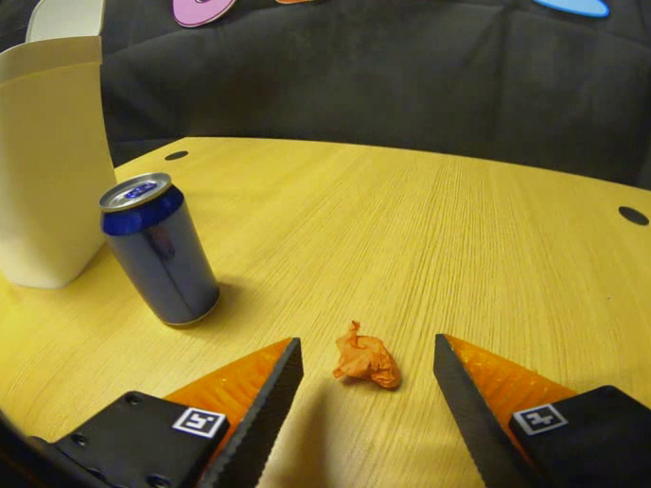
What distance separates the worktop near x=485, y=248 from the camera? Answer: Roughly 0.271 metres.
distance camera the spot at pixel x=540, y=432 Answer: Roughly 0.054 metres.
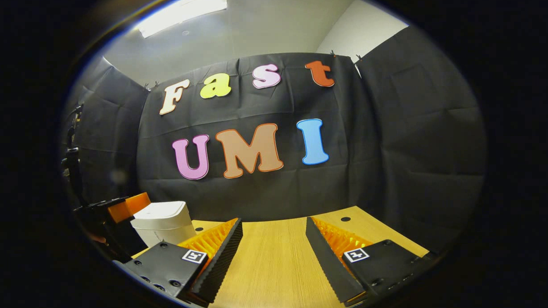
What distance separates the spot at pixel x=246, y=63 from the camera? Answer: Roughly 0.943 metres.
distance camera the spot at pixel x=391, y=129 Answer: Roughly 0.737 metres.
